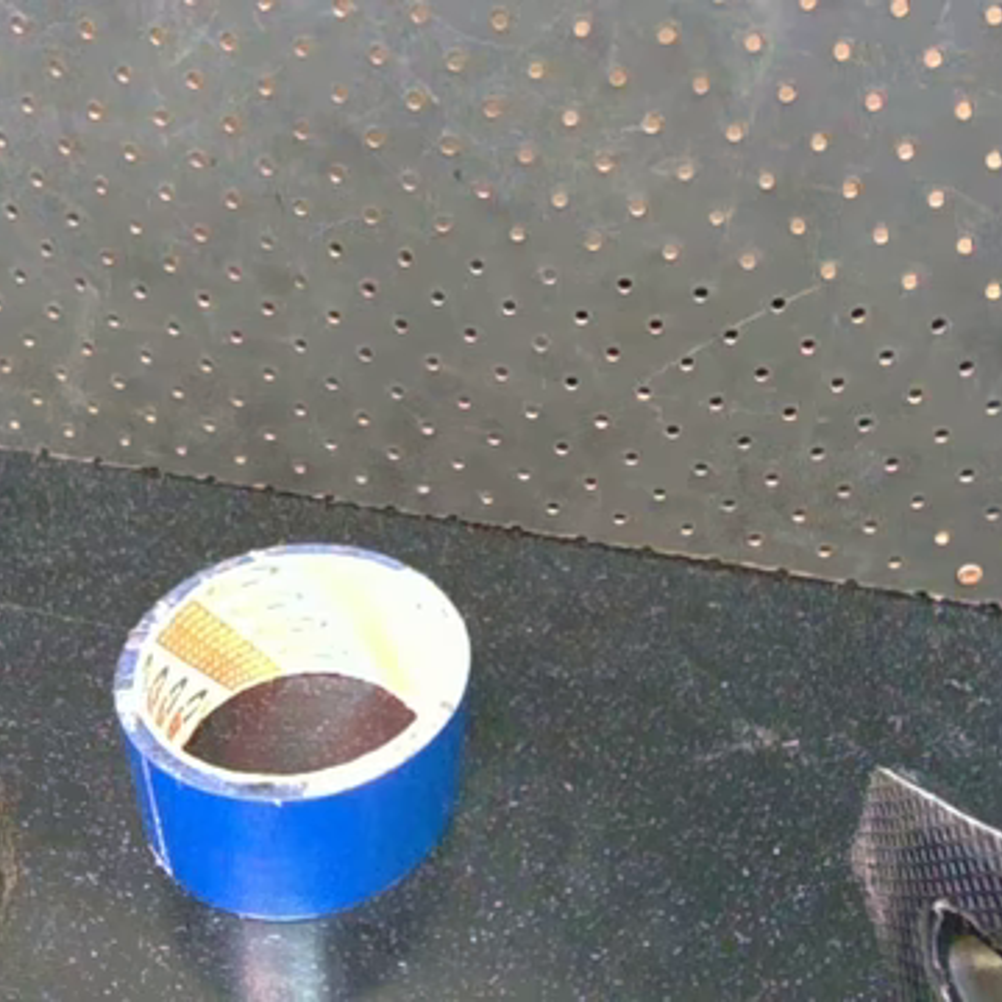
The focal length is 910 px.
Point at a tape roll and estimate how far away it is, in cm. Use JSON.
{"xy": [285, 844], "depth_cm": 20.8}
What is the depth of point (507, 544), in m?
0.354
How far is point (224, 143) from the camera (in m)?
0.314
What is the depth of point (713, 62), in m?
0.270
